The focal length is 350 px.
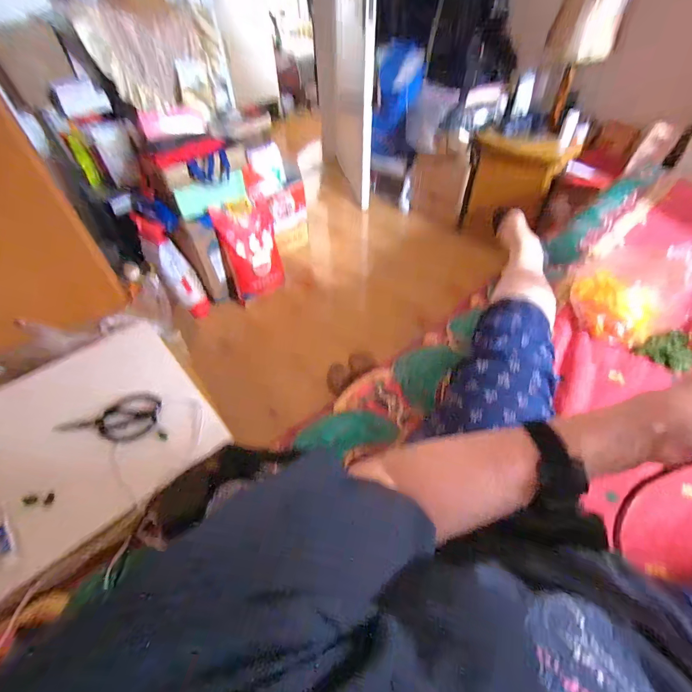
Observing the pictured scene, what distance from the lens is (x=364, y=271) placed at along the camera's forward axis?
2223 mm

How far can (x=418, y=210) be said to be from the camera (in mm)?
1887

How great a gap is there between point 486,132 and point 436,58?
0.438m

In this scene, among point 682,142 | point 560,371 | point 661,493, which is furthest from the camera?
point 682,142

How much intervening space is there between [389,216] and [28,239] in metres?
1.665

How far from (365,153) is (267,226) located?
0.774 metres

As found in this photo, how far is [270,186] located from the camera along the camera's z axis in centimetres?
177.5

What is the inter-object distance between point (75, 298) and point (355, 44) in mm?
1886

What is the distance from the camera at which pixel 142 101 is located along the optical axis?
1.415m

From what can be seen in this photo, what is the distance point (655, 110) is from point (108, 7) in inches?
76.20

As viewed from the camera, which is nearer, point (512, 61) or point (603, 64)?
point (603, 64)

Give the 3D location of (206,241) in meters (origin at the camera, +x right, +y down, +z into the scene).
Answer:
(-0.546, -0.411, 1.358)

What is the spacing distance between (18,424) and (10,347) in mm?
257

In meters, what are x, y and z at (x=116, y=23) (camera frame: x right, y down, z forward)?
(-0.830, -1.167, 1.255)

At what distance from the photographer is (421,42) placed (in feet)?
5.129

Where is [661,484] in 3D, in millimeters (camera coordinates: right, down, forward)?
(485, 213, 532)

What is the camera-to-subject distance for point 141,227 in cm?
131.6

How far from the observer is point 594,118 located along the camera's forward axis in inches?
52.30

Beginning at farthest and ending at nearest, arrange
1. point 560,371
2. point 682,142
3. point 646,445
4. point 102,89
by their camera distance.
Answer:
point 102,89, point 682,142, point 560,371, point 646,445

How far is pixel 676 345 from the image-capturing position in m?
0.673

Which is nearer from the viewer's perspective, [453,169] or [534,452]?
[534,452]

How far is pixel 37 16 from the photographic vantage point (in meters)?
1.195

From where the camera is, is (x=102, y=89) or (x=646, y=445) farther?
(x=102, y=89)
